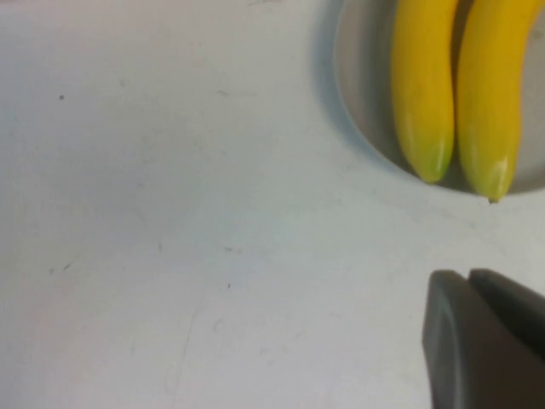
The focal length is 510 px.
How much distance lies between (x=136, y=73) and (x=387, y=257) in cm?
21.3

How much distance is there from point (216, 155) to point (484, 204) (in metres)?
0.18

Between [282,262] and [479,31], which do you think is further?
[282,262]

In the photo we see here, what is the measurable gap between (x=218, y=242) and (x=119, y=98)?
0.12 m

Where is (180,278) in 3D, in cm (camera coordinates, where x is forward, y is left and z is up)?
(34.7, 5.8, -4.6)

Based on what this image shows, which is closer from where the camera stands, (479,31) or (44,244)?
(479,31)

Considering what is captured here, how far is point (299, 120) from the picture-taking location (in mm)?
347

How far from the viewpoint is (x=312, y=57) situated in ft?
1.14

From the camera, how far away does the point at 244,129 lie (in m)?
0.35

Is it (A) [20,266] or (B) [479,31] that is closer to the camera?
(B) [479,31]

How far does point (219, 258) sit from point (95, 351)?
0.339ft

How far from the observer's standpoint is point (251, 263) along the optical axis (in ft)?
1.12

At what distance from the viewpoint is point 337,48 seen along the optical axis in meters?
0.35

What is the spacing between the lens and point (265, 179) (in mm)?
347

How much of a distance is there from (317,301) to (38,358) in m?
0.19

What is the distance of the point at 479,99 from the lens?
0.29m

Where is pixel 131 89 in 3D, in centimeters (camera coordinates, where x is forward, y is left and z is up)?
(36.1, 9.4, 8.4)

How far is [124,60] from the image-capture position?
1.189ft

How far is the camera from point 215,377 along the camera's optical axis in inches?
13.18

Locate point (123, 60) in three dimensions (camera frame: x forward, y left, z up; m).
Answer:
(0.362, 0.100, 0.105)

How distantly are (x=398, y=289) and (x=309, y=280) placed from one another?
2.25 inches
